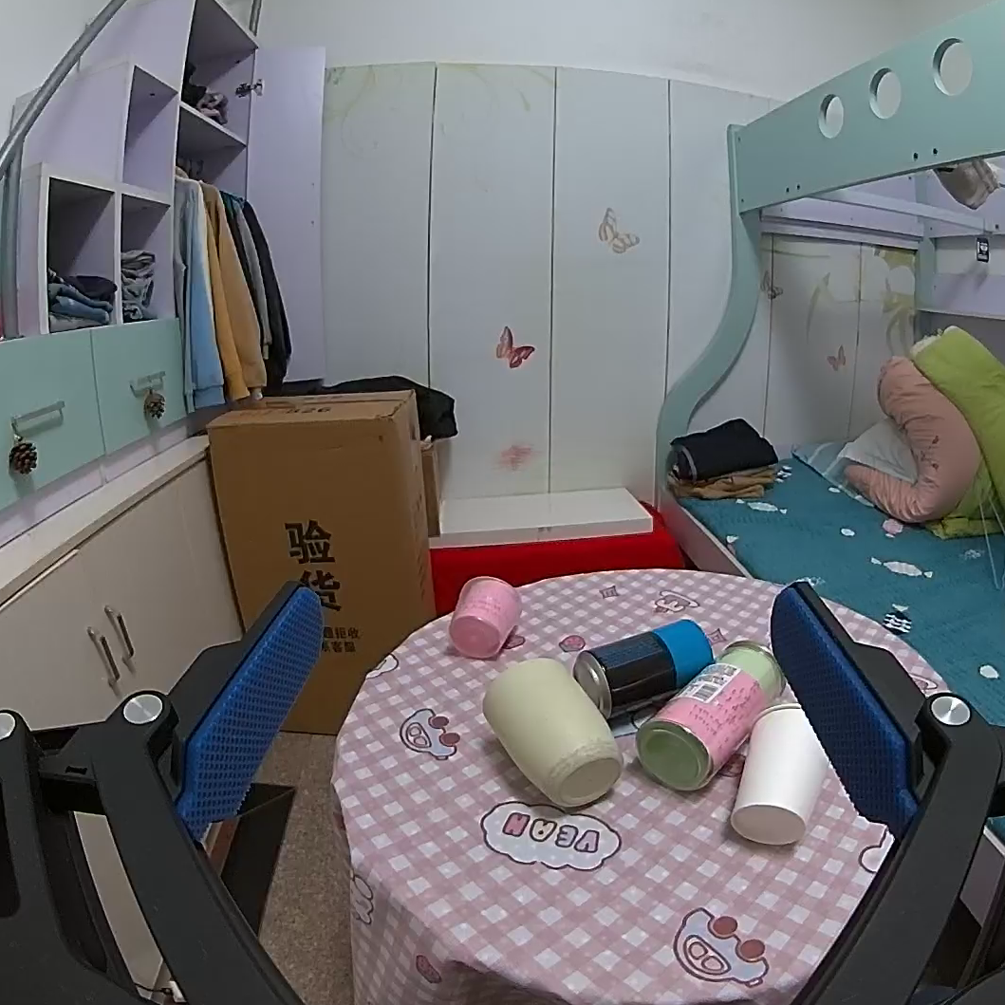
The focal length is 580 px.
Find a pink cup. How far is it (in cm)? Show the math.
Pixel: (485, 616)
Edges: (456, 605), (512, 633)
Size in the image = √((512 − 456)² + (633 − 605)²) = 63 px
Real size ≈ 6.2 cm
Depth = focal length × real size / size in the image = 580 × 6.2 / 63 = 57.1 cm
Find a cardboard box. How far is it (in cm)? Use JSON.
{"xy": [328, 535], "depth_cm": 116.8}
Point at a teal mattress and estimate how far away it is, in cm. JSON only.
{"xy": [926, 564], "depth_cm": 121.3}
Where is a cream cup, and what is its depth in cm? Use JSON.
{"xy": [553, 730], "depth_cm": 36.3}
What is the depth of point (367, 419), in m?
1.123
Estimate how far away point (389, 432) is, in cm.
113.6
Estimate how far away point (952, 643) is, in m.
0.878
